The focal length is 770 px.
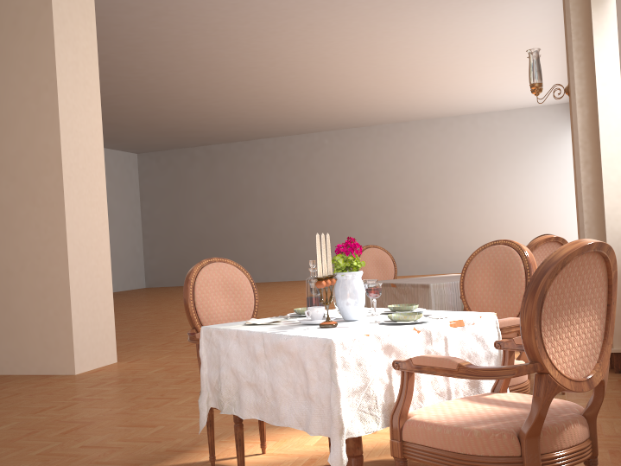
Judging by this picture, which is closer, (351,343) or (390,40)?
(351,343)

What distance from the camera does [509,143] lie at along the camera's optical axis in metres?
19.5

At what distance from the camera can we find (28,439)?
4067 millimetres

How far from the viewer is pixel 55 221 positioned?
634cm

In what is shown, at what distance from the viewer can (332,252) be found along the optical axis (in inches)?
820

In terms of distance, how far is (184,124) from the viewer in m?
18.1

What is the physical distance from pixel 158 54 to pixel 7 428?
8.17m

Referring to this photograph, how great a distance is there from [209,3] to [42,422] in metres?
6.33

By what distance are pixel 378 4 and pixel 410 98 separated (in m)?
6.95

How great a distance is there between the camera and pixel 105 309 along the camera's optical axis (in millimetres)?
6794

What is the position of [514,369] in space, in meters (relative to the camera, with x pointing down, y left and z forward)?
(0.36, -0.53, 2.03)

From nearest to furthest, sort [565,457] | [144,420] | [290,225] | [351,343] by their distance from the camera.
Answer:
[565,457] → [351,343] → [144,420] → [290,225]

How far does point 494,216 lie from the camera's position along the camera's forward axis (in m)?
19.6

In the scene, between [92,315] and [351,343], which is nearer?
[351,343]

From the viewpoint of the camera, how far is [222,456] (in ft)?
11.7

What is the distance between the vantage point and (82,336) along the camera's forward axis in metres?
6.42

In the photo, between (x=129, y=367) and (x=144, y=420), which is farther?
(x=129, y=367)

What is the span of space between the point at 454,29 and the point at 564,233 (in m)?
9.06

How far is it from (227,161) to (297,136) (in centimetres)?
218

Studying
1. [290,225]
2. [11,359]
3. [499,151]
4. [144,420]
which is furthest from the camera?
[290,225]

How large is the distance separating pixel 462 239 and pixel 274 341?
58.3 ft

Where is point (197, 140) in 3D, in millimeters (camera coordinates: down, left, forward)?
(-2522, 3089, 20777)

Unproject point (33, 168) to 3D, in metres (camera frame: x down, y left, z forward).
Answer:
(-0.55, 2.36, 6.40)
